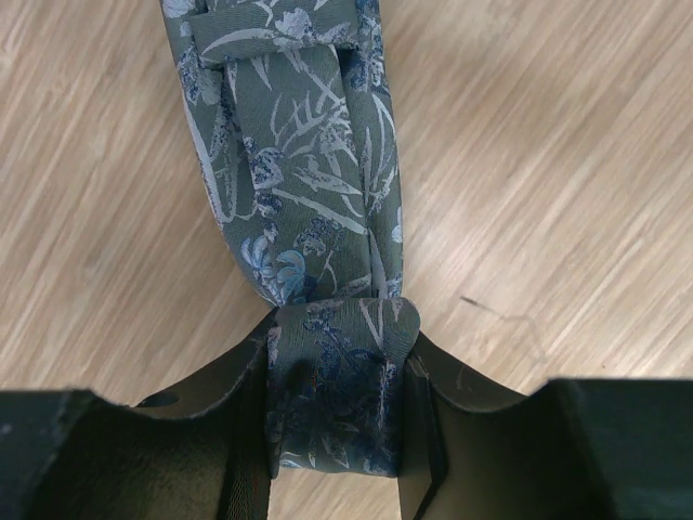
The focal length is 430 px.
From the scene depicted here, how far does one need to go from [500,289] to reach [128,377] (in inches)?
5.50

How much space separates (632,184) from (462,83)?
6.9 cm

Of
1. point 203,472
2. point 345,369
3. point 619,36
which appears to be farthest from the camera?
point 619,36

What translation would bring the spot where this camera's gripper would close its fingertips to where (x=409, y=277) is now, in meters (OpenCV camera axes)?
(0.025, -0.013, 0.001)

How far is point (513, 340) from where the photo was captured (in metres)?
0.158

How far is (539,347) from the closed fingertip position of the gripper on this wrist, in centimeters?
7.7

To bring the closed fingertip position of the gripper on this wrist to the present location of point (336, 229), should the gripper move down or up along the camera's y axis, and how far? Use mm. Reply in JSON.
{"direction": "up", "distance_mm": 28}

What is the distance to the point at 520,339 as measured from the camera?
158mm

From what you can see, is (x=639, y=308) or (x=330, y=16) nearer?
(x=330, y=16)

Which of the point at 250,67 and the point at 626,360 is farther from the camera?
the point at 626,360

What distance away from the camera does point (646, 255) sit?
0.498ft

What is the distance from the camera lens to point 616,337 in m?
0.159

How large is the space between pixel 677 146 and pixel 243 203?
5.74 inches

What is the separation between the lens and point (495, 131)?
139 millimetres

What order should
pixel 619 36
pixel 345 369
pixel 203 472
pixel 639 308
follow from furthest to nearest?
pixel 639 308, pixel 619 36, pixel 345 369, pixel 203 472

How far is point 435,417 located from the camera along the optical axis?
2.66 inches

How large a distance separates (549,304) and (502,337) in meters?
0.021

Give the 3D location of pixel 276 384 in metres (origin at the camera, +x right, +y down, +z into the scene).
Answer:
(-0.017, 0.030, 0.104)

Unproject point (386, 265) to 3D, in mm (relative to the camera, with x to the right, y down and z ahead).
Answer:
(12, 1, 135)

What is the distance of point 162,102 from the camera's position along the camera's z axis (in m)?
0.133

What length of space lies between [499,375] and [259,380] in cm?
10.7

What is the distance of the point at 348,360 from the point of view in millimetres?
106

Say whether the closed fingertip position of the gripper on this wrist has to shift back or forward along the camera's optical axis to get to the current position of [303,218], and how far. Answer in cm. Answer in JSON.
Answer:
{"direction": "back", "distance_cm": 2.5}

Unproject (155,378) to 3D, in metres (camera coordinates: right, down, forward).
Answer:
(-0.071, 0.043, 0.156)

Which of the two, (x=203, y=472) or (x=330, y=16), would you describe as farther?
(x=330, y=16)

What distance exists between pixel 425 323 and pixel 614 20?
0.378 ft

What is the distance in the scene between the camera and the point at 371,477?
0.170 metres
